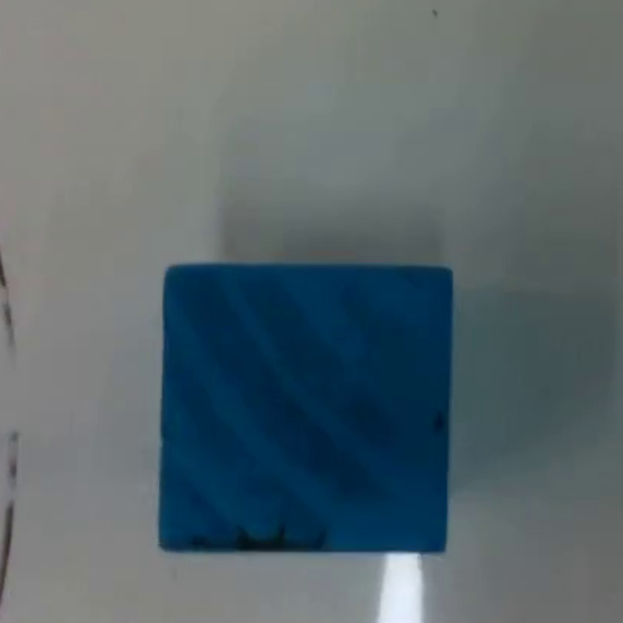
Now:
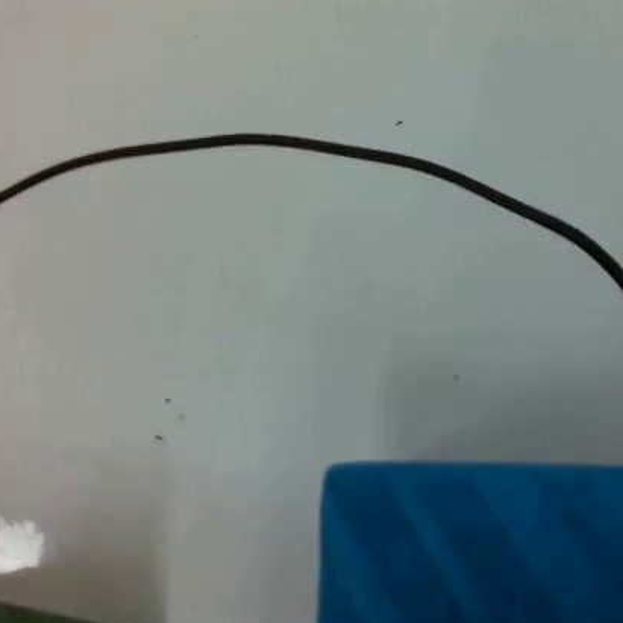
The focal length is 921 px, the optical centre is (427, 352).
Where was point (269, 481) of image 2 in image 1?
out of view
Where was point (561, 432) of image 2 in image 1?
out of view
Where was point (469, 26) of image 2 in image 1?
out of view
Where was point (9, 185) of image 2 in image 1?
out of view
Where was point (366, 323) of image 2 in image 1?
out of view
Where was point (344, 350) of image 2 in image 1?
out of view
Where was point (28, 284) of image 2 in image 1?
out of view
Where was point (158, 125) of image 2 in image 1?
out of view
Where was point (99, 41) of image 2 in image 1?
out of view
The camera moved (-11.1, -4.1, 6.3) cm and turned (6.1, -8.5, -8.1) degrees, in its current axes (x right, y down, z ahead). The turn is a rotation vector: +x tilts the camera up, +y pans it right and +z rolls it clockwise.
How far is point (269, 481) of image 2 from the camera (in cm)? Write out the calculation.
Same point in image 1: out of view, so can't triangulate
Depth by eye ~ 17.1 cm
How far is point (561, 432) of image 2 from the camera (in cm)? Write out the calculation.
Same point in image 1: out of view, so can't triangulate
Depth by eye ~ 16.4 cm
